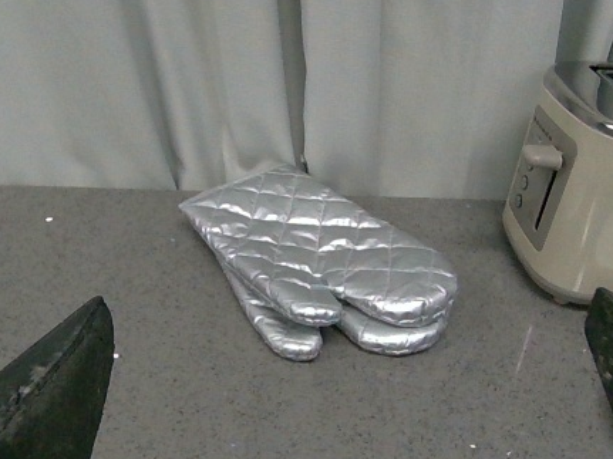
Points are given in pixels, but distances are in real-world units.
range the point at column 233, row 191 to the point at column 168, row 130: 116 mm
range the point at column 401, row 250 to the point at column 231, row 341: 175 mm
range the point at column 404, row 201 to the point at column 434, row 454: 345 mm
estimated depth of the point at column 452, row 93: 616 mm
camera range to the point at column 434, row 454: 404 mm
